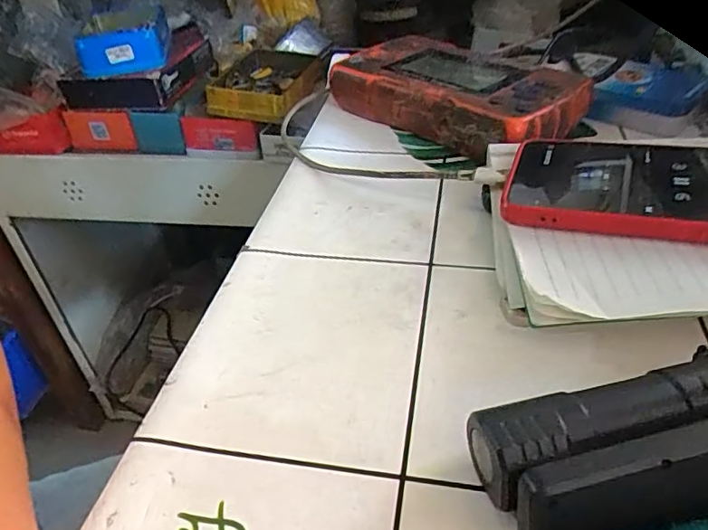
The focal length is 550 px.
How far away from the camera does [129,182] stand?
28.99 inches

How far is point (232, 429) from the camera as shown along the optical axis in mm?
215

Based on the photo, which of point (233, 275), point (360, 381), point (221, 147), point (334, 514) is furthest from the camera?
point (221, 147)

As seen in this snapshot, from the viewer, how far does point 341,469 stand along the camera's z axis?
0.198 m

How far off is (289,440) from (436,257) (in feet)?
0.418

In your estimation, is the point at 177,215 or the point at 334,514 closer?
the point at 334,514

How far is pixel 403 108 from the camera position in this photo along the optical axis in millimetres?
397

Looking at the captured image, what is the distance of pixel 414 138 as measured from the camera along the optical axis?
39.6 centimetres

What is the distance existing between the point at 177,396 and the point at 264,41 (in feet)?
2.511

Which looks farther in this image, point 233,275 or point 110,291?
point 110,291

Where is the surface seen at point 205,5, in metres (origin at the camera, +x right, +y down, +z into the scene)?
(-0.257, -0.451, 0.964)

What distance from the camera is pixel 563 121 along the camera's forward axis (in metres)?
0.365

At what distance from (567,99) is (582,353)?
19.7cm

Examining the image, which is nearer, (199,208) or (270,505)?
(270,505)

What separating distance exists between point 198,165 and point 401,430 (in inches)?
22.59

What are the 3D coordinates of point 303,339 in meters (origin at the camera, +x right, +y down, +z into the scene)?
(-0.023, 0.034, 0.249)

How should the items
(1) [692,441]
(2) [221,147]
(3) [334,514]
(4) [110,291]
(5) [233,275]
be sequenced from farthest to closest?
1. (4) [110,291]
2. (2) [221,147]
3. (5) [233,275]
4. (3) [334,514]
5. (1) [692,441]

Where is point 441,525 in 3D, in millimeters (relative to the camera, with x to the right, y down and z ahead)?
(29, 85, 181)

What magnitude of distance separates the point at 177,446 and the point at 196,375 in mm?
33

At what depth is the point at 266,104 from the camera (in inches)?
25.23

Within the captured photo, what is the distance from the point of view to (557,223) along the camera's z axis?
10.51 inches

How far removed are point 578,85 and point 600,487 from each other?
289mm

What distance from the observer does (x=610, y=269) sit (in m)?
0.244
